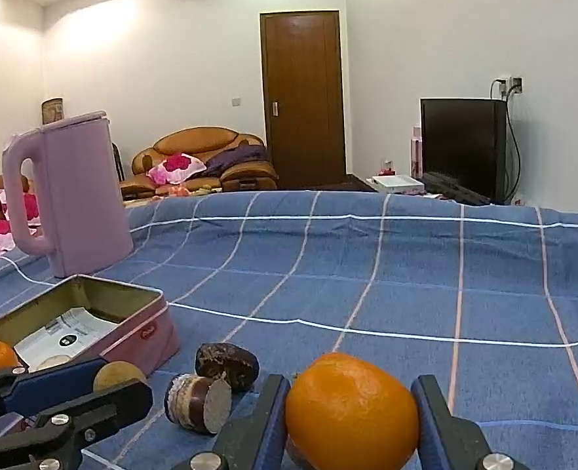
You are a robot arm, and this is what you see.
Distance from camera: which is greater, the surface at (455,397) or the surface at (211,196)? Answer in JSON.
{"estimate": "surface at (211,196)"}

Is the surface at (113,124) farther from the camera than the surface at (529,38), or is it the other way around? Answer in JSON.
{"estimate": "surface at (113,124)"}

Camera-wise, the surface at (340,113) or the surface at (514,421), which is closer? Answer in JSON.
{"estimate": "surface at (514,421)"}

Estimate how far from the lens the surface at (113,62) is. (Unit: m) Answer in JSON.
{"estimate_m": 3.95}

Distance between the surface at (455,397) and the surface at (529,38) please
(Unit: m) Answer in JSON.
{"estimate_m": 1.62}

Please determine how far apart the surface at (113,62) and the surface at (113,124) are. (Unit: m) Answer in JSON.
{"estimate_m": 0.72}

